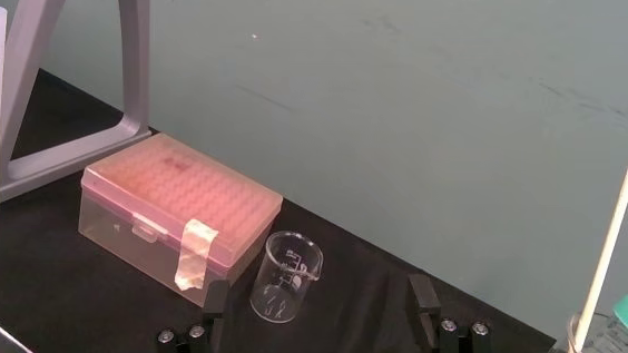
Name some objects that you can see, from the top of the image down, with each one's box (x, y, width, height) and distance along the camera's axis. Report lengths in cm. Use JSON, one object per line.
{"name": "pink pipette tip box", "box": [79, 134, 203, 171], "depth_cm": 27.9}
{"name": "small glass beaker", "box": [251, 232, 72, 91], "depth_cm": 30.1}

